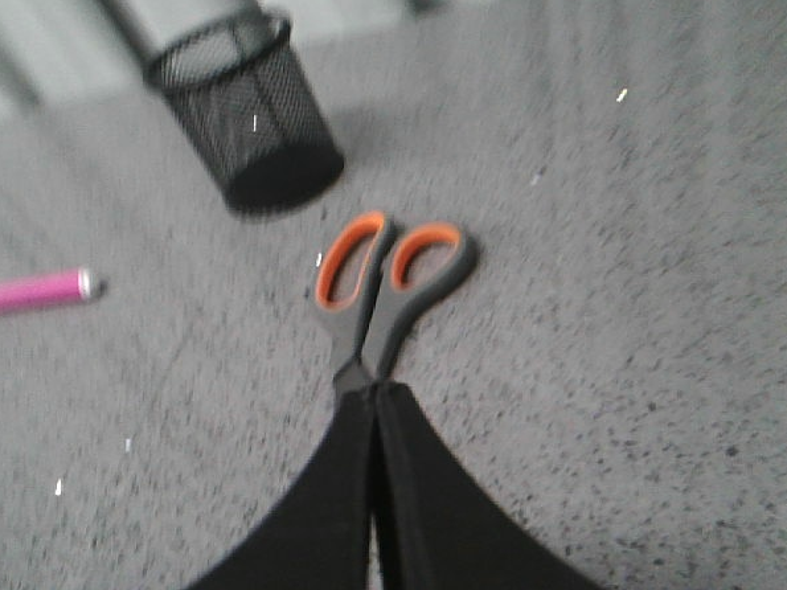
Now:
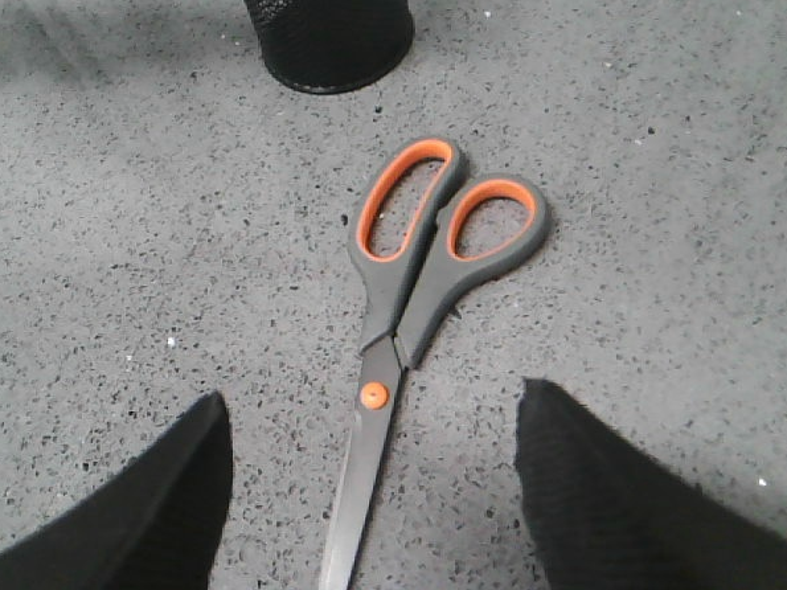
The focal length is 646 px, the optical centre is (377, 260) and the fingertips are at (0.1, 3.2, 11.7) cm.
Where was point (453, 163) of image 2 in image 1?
[385, 227]
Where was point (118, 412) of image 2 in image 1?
[121, 489]
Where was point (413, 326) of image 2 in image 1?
[374, 346]
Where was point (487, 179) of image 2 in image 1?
[416, 231]
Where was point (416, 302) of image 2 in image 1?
[373, 329]
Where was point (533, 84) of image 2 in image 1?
[444, 166]
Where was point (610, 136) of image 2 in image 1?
[511, 184]
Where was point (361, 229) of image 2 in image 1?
[319, 293]
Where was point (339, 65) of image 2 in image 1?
[287, 196]
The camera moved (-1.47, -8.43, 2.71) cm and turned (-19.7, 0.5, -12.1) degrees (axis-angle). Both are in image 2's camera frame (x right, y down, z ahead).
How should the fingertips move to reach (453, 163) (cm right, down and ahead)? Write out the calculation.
Match in image 1: (385, 227)
Lens distortion: small
With the camera's turn undone = (385, 227) rotated by (19.7, -0.5, 12.1) degrees = (412, -5)
Disparity in y = -5 - 163 = -168 px
Pixels from centre = -5 - 260 = -265 px
Depth = (focal length * move down - pixels from centre * move ahead) / disparity = (646 * (-8.43) - (-265) * 2.71) / (-168) = (-5445.78 - (-718.15)) / (-168) = -4727.63 / (-168) = 28.1 cm
Right of the camera = (x - centre x) * depth / focal length = (453 - 377) * 28.1 / 646 = 3.3 cm
Down from the camera = (y - centre y) * depth / focal length = (163 - 260) * 28.1 / 646 = -4.2 cm
Offset = (right, down, depth) - fingertips = (3.3, -4.2, 28.1) - (0.1, 3.2, 11.7) = (3.2, -7.4, 16.4) cm
Between the fingers? no
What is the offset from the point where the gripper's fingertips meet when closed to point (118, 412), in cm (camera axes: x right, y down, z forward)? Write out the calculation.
Match in image 1: (121, 489)
Lens distortion: small
With the camera's turn undone = (121, 489) rotated by (19.7, -0.5, 12.1) degrees = (108, 204)
Disparity in y = 204 - 412 = -208 px
Pixels from centre = 204 - 260 = -56 px
Depth = (focal length * move down - pixels from centre * move ahead) / disparity = (646 * (-8.43) - (-56) * 2.71) / (-208) = (-5445.78 - (-151.76)) / (-208) = -5294.02 / (-208) = 25.5 cm
Right of the camera = (x - centre x) * depth / focal length = (118 - 377) * 25.5 / 646 = -10.2 cm
Down from the camera = (y - centre y) * depth / focal length = (412 - 260) * 25.5 / 646 = 6.0 cm
Offset = (right, down, depth) - fingertips = (-10.2, 6.0, 25.5) - (0.1, 3.2, 11.7) = (-10.3, 2.8, 13.8) cm
Between the fingers? no
